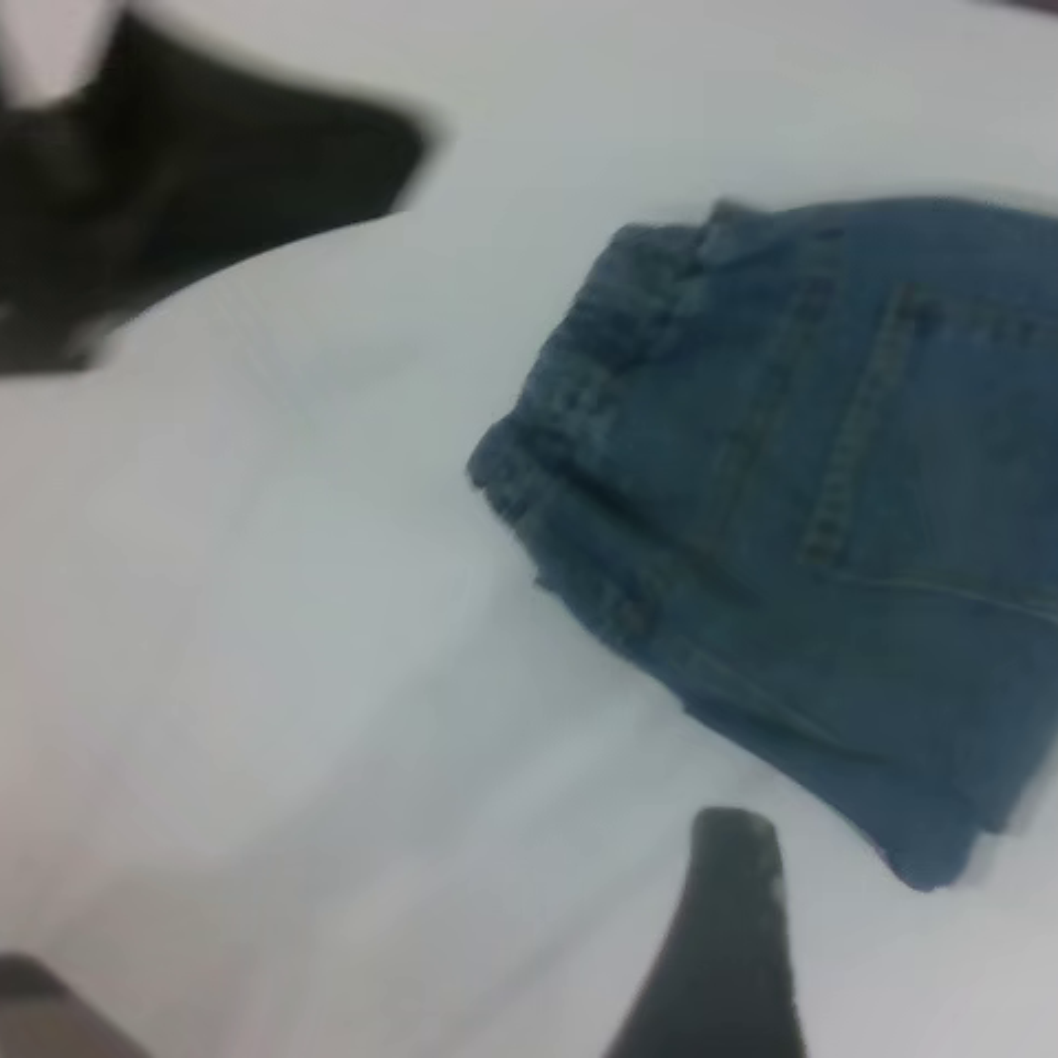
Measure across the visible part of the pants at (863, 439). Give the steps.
Real size: about 24.9 cm
Edge pixels: (693, 712), (1008, 209)
Size in the image = sqrt((1008 - 693)^2 + (712 - 209)^2) = 593 px
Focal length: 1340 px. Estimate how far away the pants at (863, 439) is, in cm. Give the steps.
Depth = focal length * real size / size in the image = 1340 * 24.9 / 593 = 56.3 cm
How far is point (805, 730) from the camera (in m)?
0.526
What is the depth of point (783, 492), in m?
0.560
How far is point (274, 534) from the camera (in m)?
0.704
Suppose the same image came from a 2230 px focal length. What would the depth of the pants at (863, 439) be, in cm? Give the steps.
Depth = focal length * real size / size in the image = 2230 * 24.9 / 593 = 93.6 cm
